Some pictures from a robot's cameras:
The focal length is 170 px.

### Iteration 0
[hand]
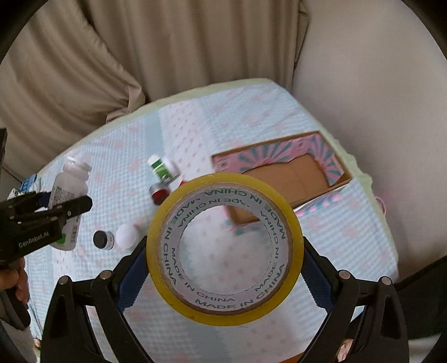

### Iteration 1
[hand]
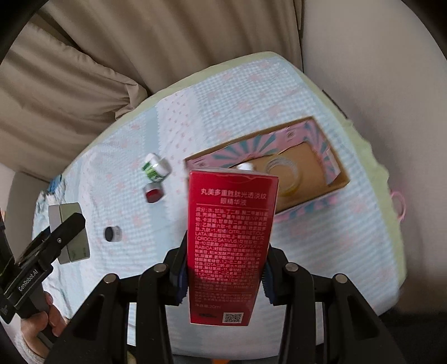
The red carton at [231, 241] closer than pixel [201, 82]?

yes

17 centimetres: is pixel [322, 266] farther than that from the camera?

yes

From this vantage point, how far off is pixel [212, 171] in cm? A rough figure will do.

8 centimetres

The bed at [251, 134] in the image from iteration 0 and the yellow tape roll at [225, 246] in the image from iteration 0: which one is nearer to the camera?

the yellow tape roll

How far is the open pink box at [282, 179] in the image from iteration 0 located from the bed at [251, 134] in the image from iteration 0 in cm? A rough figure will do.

19 centimetres

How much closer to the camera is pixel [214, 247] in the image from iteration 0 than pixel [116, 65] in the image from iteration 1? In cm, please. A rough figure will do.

11 centimetres

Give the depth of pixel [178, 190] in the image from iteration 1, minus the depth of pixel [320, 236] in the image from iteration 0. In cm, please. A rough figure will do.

11 centimetres

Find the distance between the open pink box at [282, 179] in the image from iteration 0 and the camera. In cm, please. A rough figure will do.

45 centimetres

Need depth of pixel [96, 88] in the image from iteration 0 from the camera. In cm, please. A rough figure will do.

53 centimetres

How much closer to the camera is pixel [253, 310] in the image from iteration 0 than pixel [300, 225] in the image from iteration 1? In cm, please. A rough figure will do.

26 centimetres

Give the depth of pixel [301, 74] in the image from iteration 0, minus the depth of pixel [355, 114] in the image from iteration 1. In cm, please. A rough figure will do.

22 centimetres

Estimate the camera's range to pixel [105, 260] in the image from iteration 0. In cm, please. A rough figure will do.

38 centimetres

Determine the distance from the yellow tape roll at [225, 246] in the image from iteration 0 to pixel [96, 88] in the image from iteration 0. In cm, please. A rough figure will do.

87 centimetres

